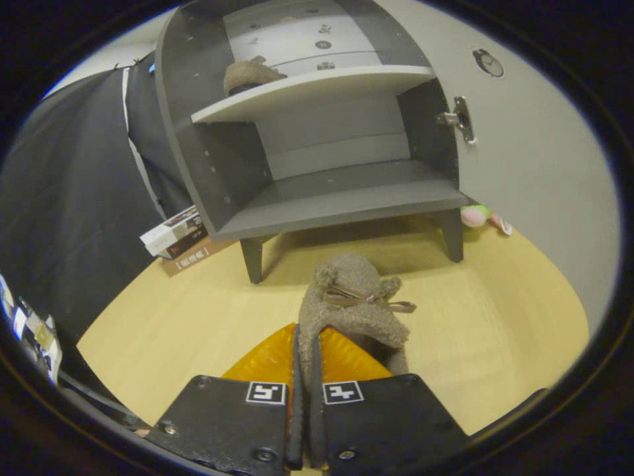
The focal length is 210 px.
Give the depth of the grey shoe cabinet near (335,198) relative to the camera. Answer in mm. 280 mm
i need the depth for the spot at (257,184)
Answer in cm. 42.2 cm
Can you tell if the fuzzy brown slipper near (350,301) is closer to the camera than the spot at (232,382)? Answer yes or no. No
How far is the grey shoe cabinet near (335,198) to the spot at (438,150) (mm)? 200 mm
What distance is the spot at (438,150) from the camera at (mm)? 271 mm
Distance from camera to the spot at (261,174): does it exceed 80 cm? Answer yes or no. No
